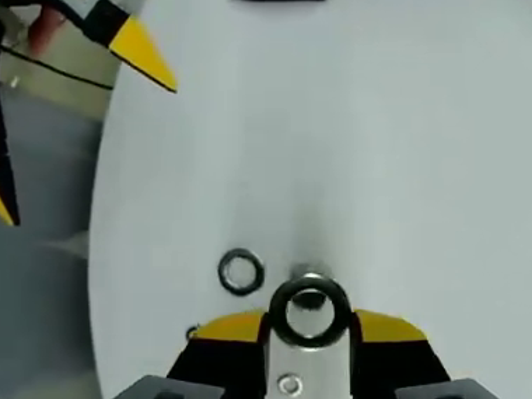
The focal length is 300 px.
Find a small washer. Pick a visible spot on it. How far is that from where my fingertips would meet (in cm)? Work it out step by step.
Where the fingertips would meet: at (305, 320), depth ≈ 12.5 cm
Small washer: at (238, 254), depth ≈ 21.1 cm
Ahead = object depth − fingertip depth = 21.1 − 12.5 = 8.6 cm
Right of the fingertips ≈ -4.7 cm
Down from the fingertips ≈ -1.1 cm
Total distance = √(ahead² + right² + down²) = √(8.6² + (-4.7)² + (-1.1)²) = 9.9 cm
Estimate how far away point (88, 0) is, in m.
0.105
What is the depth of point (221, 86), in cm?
24.6
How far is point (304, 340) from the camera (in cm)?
12.5
